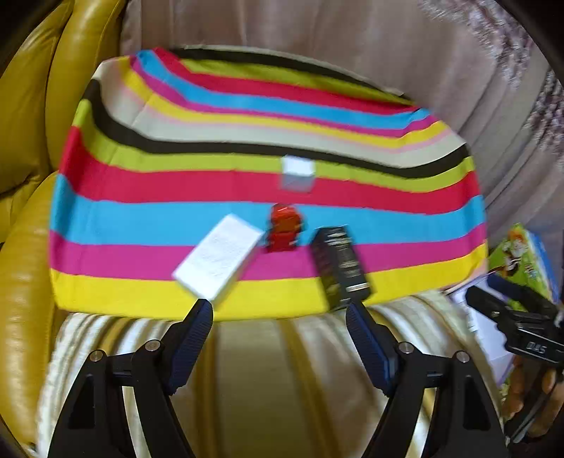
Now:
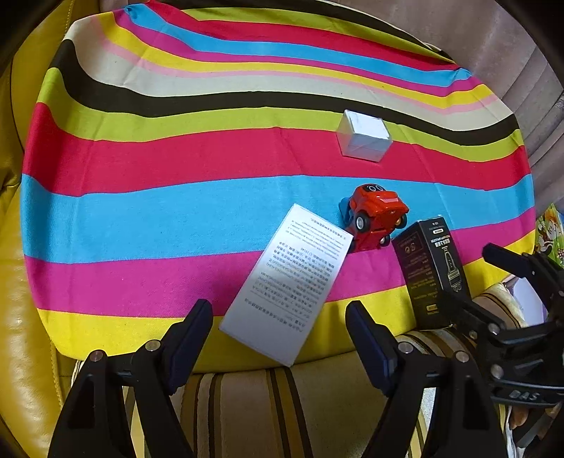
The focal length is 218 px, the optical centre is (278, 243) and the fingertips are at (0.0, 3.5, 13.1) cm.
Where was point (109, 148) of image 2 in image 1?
[119, 172]
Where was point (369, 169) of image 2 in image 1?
[298, 198]
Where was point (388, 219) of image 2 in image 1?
[287, 224]
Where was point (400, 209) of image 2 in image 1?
[295, 216]
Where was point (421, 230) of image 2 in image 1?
[319, 234]
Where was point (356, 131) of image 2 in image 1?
[285, 171]
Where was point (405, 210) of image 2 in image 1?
[299, 217]
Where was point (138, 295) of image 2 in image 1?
[125, 265]
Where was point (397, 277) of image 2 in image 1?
[310, 272]
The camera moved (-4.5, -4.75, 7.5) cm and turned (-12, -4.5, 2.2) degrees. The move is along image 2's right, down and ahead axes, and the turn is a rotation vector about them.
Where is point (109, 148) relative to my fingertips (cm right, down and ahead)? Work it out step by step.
Same point in image 1: (119, 172)
Lens distortion: too large to triangulate
Estimated depth: about 15.6 cm
Right of the camera: about -17.2 cm
Down from the camera: about -9.7 cm
Offset = (right, down, depth) - fingertips = (-17.2, -9.7, 15.6) - (0.0, 3.5, 13.1) = (-17.2, -13.2, 2.5) cm
If I closed now, would that point be between the fingertips? no
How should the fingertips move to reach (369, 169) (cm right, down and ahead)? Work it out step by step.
Same point in image 1: (298, 198)
Lens distortion: too large to triangulate
Estimated depth: about 19.8 cm
Right of the camera: about 9.3 cm
Down from the camera: about -7.6 cm
Offset = (right, down, depth) - fingertips = (9.3, -7.6, 19.8) - (0.0, 3.5, 13.1) = (9.3, -11.1, 6.7) cm
If I closed now, would that point be between the fingertips? no
